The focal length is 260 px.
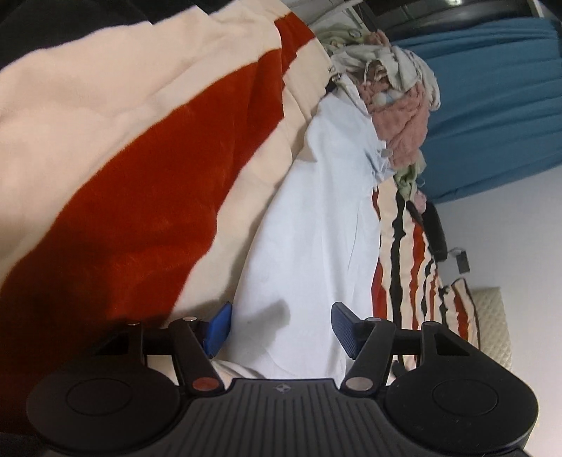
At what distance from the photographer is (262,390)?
0.059 metres

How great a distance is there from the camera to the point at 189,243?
0.156m

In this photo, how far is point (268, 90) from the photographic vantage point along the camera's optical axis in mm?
274

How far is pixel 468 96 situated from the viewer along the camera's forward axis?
1.280 m

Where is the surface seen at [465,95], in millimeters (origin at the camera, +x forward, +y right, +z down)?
(1290, 1291, -1070)

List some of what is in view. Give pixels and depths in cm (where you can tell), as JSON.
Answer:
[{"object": "striped blanket", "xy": [148, 183], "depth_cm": 13.1}, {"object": "pale blue garment", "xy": [309, 225]}]

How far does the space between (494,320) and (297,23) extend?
1803 millimetres

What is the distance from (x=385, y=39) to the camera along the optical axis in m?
1.004

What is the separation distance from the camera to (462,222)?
6.105 feet

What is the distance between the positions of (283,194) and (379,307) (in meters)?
0.306

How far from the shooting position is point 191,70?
17.0cm

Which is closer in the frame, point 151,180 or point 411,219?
point 151,180

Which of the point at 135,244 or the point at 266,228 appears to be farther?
the point at 266,228

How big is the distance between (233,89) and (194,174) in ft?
0.361

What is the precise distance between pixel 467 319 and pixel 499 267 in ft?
2.059

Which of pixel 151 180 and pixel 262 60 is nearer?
pixel 151 180

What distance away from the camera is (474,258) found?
1639 mm

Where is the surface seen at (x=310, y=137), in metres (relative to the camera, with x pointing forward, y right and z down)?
(0.322, 0.035, -0.143)
